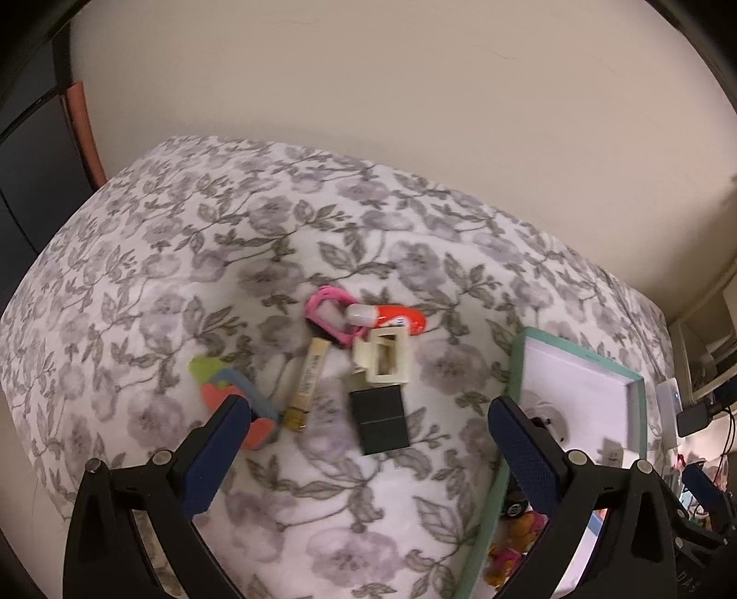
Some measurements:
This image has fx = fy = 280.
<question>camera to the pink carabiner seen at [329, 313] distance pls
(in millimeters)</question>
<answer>279 mm</answer>
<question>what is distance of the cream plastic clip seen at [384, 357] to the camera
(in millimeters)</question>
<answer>236 mm</answer>
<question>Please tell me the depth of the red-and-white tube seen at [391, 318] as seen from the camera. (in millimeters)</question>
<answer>250 mm</answer>
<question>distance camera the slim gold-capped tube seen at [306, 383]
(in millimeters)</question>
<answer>220 mm</answer>
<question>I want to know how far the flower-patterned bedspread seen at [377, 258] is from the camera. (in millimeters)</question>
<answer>323 mm</answer>
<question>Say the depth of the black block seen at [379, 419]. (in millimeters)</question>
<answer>204 mm</answer>
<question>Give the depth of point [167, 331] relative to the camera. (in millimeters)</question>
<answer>245 mm</answer>
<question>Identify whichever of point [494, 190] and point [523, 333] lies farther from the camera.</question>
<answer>point [494, 190]</answer>
